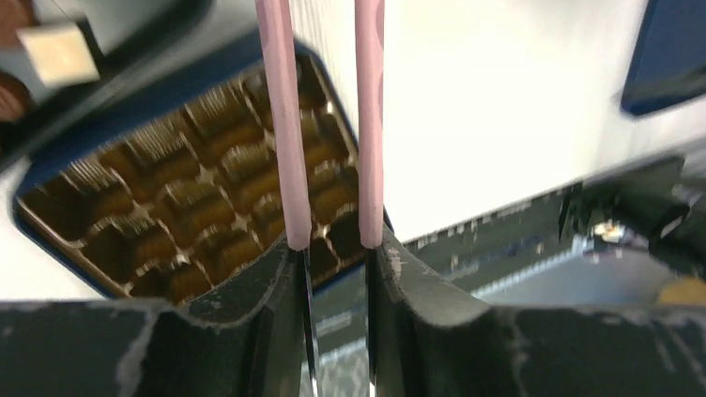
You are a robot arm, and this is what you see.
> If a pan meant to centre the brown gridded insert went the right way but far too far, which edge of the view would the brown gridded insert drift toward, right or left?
right
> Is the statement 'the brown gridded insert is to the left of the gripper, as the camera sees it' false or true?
true
